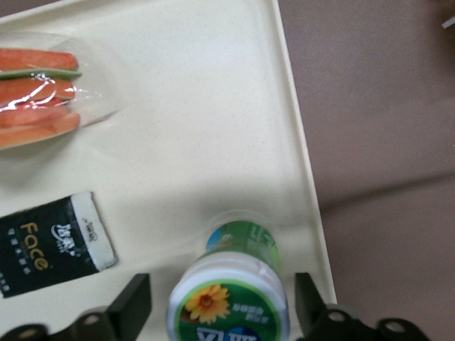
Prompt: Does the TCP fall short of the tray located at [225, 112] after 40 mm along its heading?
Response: Yep.

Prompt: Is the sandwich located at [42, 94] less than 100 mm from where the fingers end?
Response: Nope.

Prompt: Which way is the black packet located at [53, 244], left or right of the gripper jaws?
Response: Left.

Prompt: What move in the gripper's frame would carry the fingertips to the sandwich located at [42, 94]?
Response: Left by 112 mm, up by 102 mm, forward by 31 mm.

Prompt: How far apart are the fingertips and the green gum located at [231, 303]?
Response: 35 mm.

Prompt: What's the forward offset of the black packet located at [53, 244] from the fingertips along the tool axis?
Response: 28 mm.

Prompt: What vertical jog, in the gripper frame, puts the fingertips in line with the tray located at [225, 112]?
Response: Up by 93 mm.

